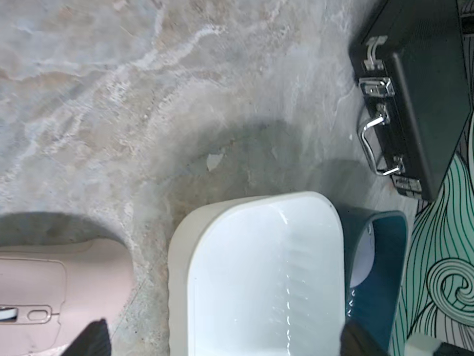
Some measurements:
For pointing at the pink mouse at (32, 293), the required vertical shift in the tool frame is down.
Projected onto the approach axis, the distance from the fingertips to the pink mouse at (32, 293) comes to 3 in.
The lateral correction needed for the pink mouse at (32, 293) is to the left.
